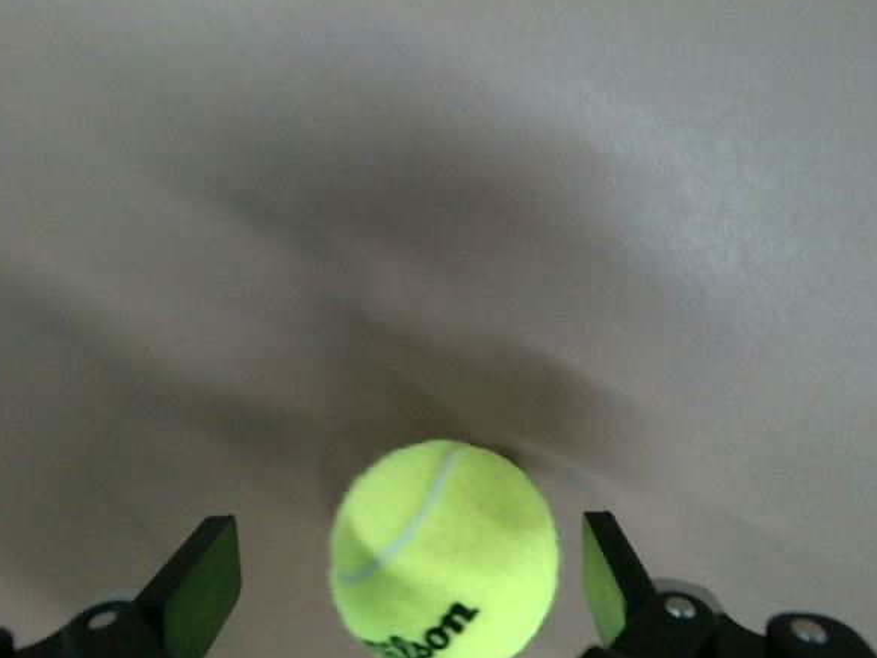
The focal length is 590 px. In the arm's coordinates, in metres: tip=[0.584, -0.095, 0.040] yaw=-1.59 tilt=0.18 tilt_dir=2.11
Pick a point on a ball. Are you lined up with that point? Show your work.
Ball: at (446, 554)
Going straight down, the gripper lands at: (411, 525)
Error right in the picture ≈ 0.011 m
Error up in the picture ≈ -0.003 m
Picture right, in the arm's axes = (cos(yaw), sin(yaw)) = (cos(-1.59), sin(-1.59)) = (-0.019, -1.000)
Picture up, in the arm's axes = (-sin(yaw), cos(yaw)) = (1.000, -0.019)
Move = error right × picture right + error up × picture up = 0.011 × (-0.019, -1.000) + (-0.003) × (1.000, -0.019) = (-0.003, -0.011) m
Goal = tip + move = (0.584, -0.095) + (-0.003, -0.011) = (0.581, -0.106) m
Length of the move = √((-0.003)² + (-0.011)²) = 0.011 m
Lined up (within 0.02 m)? 0.011 < 0.02, so yes
